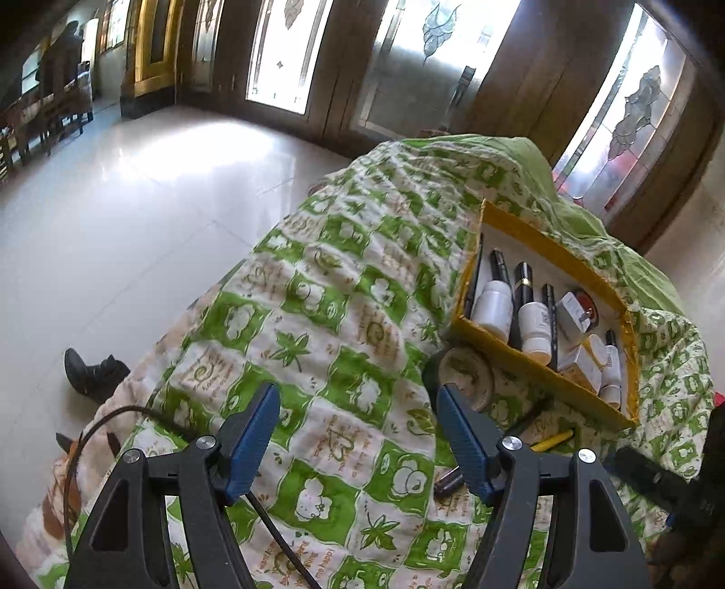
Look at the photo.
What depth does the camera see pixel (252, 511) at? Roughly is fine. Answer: ~11 centimetres.
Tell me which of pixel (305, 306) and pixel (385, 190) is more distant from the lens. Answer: Pixel (385, 190).
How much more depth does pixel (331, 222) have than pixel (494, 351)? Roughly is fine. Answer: ~4 centimetres.
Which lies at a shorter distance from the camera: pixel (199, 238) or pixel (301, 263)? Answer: Pixel (301, 263).
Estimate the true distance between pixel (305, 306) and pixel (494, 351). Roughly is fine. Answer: ~15 centimetres.
